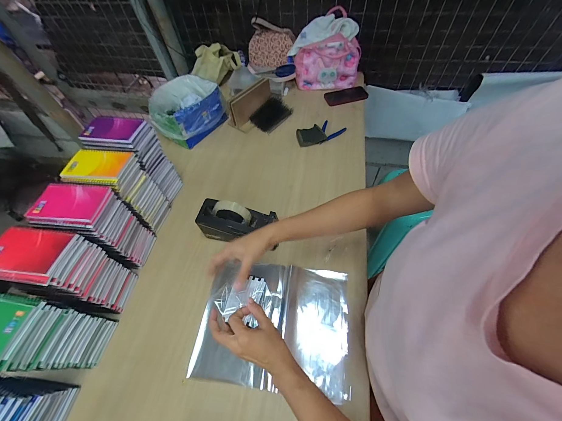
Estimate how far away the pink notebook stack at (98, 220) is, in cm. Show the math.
Endpoints: (40, 195), (155, 241)
Actual size ≈ 29.5 cm
Size in the image = sqrt((155 - 40)^2 + (241 - 195)^2) = 124 px
Focal length ≈ 240 px
Depth = focal length * actual size / size in the image = 240 * 29.5 / 124 = 57.1 cm
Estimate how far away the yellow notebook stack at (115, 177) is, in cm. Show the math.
Endpoints: (73, 156), (169, 210)
Actual size ≈ 29.1 cm
Size in the image = sqrt((169 - 73)^2 + (210 - 156)^2) = 110 px
Depth = focal length * actual size / size in the image = 240 * 29.1 / 110 = 63.5 cm
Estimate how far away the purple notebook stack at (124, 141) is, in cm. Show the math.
Endpoints: (88, 124), (182, 184)
Actual size ≈ 30.9 cm
Size in the image = sqrt((182 - 88)^2 + (184 - 124)^2) = 112 px
Depth = focal length * actual size / size in the image = 240 * 30.9 / 112 = 66.2 cm
